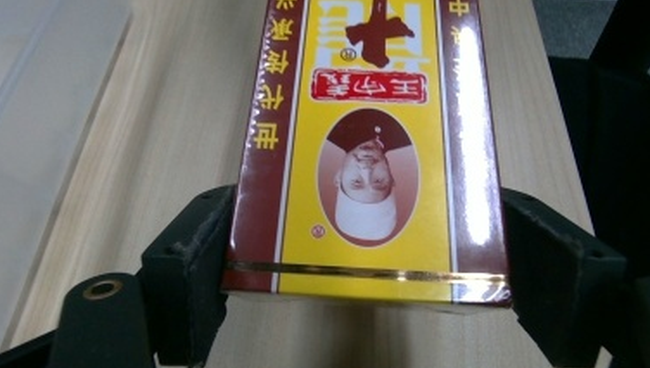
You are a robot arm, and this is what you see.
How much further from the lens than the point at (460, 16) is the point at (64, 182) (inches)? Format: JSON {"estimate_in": 2.7}
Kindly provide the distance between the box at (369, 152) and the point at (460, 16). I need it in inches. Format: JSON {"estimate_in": 1.8}
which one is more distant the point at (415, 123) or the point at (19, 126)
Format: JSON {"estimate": "point at (19, 126)"}
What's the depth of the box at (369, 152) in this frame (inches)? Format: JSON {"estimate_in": 3.2}
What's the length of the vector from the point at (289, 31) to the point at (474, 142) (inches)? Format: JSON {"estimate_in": 2.1}
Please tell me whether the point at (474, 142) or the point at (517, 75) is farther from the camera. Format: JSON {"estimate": "point at (517, 75)"}
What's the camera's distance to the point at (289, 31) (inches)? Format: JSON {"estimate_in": 3.7}
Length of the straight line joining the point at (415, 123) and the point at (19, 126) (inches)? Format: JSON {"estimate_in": 5.2}
